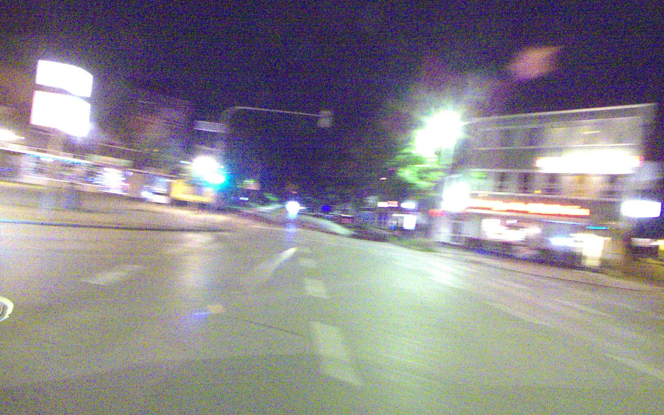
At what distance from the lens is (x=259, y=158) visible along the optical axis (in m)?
43.9

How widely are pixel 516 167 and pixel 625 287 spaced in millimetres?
10336

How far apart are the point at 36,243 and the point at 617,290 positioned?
2160cm

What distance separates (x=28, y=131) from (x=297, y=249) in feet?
103

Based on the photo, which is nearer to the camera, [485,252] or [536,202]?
[536,202]

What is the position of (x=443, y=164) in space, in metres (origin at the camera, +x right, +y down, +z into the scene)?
(8.31, -3.82, 25.79)

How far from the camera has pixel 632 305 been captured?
1205cm

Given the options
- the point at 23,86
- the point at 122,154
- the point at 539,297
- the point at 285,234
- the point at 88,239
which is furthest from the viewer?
the point at 122,154

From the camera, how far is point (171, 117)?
34.4m

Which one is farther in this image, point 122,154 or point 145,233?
point 122,154

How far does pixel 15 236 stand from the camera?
7505 millimetres

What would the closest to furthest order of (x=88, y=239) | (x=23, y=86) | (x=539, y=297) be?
(x=88, y=239) → (x=539, y=297) → (x=23, y=86)

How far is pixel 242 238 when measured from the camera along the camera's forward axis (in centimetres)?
1407

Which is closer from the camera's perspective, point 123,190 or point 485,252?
point 485,252

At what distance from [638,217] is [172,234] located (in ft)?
83.0

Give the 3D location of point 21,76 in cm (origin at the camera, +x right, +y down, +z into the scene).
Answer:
(-1946, -840, 2130)

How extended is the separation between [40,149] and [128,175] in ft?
22.8

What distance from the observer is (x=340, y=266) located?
10045mm

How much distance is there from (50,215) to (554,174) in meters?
27.3

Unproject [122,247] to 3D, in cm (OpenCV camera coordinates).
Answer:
(-510, 72, 825)

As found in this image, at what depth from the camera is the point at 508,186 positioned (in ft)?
82.1

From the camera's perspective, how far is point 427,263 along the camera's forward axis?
16.1 metres

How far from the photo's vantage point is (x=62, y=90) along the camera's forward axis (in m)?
12.4
